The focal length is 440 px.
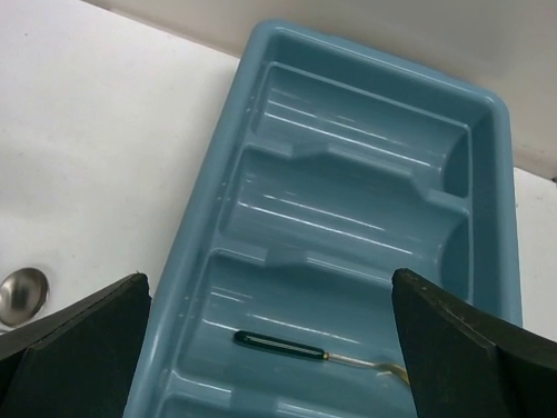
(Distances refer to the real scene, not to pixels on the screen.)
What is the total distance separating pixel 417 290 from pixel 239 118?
0.32 m

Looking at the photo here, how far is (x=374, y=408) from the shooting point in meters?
0.38

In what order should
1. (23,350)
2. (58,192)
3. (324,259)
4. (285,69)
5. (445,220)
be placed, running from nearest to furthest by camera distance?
(23,350)
(324,259)
(58,192)
(445,220)
(285,69)

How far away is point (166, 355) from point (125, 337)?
0.655 feet

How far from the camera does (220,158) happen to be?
381mm

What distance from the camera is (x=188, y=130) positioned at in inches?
19.63

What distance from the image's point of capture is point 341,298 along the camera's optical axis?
39.9 centimetres

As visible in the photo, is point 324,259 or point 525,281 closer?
point 324,259

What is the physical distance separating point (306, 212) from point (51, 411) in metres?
0.38

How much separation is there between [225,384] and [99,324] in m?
0.25

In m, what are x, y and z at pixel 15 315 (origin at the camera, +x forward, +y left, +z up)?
(0.368, 0.222, -0.090)

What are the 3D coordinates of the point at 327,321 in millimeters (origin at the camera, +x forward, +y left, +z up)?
(411, -46, -107)

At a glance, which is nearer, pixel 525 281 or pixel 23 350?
pixel 23 350

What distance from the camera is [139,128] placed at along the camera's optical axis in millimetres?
487

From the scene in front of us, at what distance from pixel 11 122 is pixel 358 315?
0.40m

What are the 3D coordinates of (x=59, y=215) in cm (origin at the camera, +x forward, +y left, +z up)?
(42.3, 21.0, -0.6)

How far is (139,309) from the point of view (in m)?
0.14

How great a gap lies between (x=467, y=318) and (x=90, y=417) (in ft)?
0.30

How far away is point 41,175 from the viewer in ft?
1.44

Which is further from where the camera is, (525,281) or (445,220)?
(525,281)

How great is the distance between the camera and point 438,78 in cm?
48.4

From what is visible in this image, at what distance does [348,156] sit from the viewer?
43.1cm

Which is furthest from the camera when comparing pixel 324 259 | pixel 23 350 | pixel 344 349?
pixel 344 349
